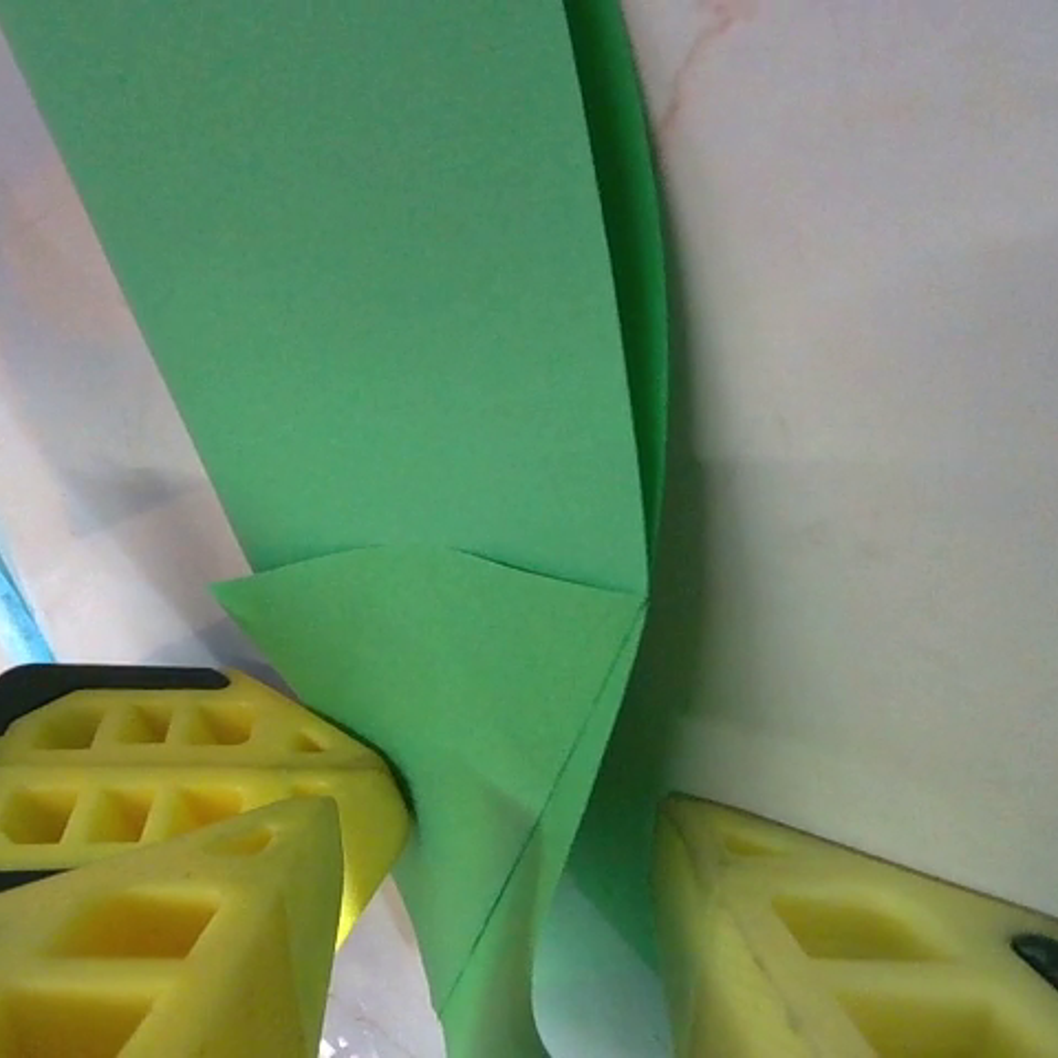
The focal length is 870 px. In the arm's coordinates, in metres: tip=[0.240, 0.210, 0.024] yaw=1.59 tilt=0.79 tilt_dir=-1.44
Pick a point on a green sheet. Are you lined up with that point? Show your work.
Green sheet: pixel (340, 192)
Going straight down, the gripper lands at: (565, 783)
Error right in the image ≈ -0.037 m
Error up in the image ≈ 0.060 m
Image right, in the arm's axes = (cos(yaw), sin(yaw)) = (cos(1.59), sin(1.59)) = (-0.019, 1.000)
Image up, in the arm's axes = (-sin(yaw), cos(yaw)) = (-1.000, -0.019)
Move = error right × image right + error up × image up = -0.037 × (-0.019, 1.000) + 0.060 × (-1.000, -0.019) = (-0.059, -0.038) m
Target = tip + move = (0.240, 0.210) + (-0.059, -0.038) = (0.181, 0.172) m
Length of the move = √((-0.059)² + (-0.038)²) = 0.070 m
Lined up (within 0.02 m)? 0.070 ≥ 0.02, so no
